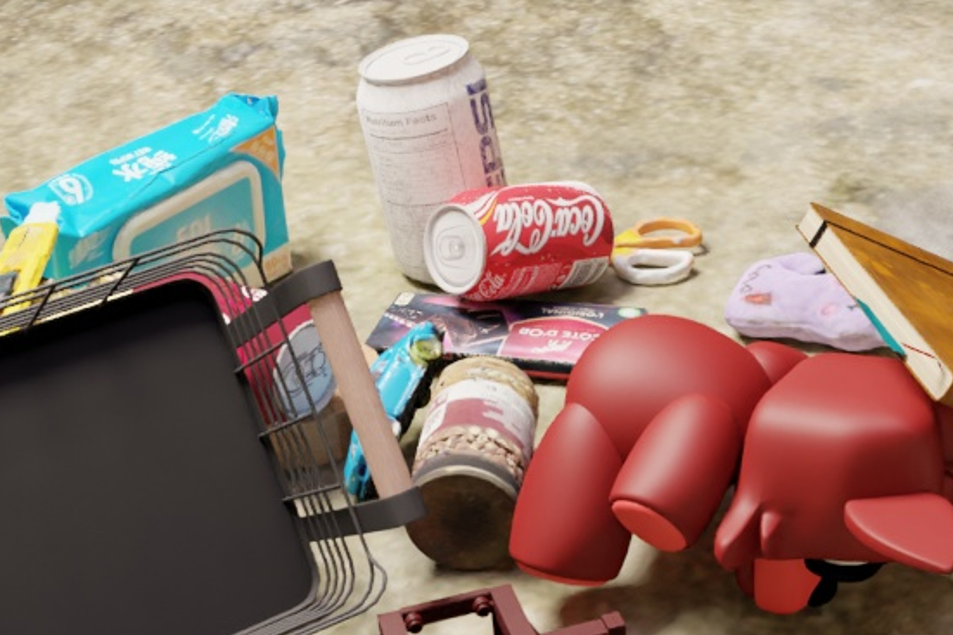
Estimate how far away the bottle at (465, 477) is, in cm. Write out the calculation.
Opposite edges: (492, 357), (451, 570)
Physical size ≈ 10.5 cm
Apparent size = sqrt((492 - 451)^2 + (570 - 357)^2) = 217 px
Focal length ≈ 1590 px
Depth = focal length * physical size / apparent size = 1590 * 10.5 / 217 = 76.9 cm
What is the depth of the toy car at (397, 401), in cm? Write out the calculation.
Opposite edges: (427, 322), (346, 493)
Physical size ≈ 9.6 cm
Apparent size = sqrt((427 - 346)^2 + (493 - 322)^2) = 189 px
Depth = focal length * physical size / apparent size = 1590 * 9.6 / 189 = 80.8 cm
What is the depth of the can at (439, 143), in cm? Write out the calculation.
Opposite edges: (373, 51), (430, 281)
Physical size ≈ 14.4 cm
Apparent size = sqrt((430 - 373)^2 + (281 - 51)^2) = 237 px
Depth = focal length * physical size / apparent size = 1590 * 14.4 / 237 = 96.6 cm
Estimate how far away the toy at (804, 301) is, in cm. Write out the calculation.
Opposite edges: (723, 316), (882, 338)
Physical size ≈ 8.9 cm
Apparent size = sqrt((882 - 723)^2 + (338 - 316)^2) = 161 px
Depth = focal length * physical size / apparent size = 1590 * 8.9 / 161 = 87.9 cm
